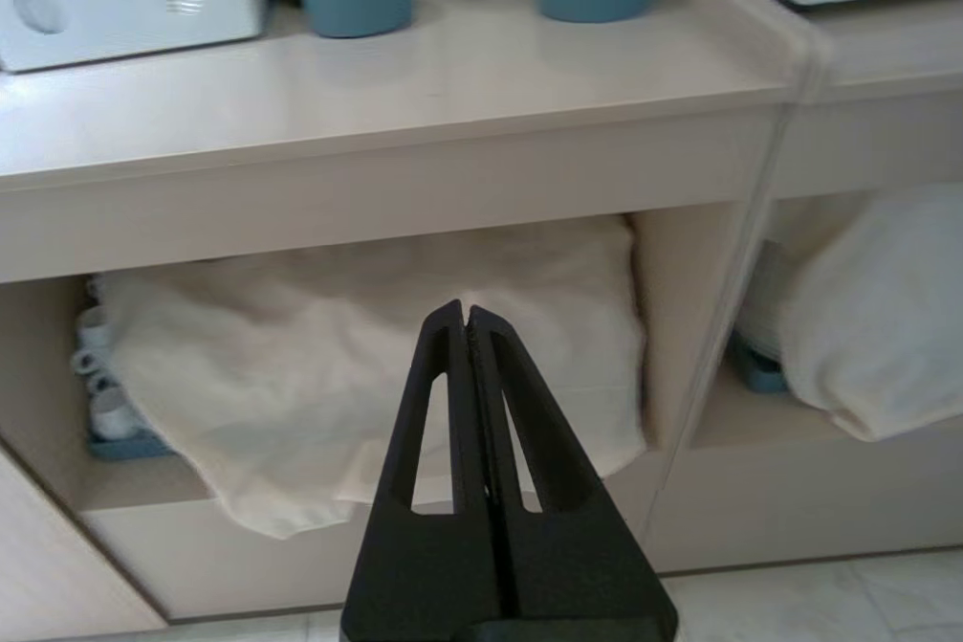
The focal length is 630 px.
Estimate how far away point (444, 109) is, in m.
0.497
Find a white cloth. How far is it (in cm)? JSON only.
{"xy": [264, 341], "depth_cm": 79.6}
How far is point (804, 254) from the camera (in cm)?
75.0
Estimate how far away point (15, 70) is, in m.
0.654
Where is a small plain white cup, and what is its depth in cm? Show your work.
Position in the image: (116, 417)
Edges: (104, 390), (121, 439)
Size in the image = sqrt((121 - 104)^2 + (439 - 390)^2) = 52 px
Real size ≈ 7.2 cm
Depth = focal length * real size / size in the image = 630 * 7.2 / 52 = 87.2 cm
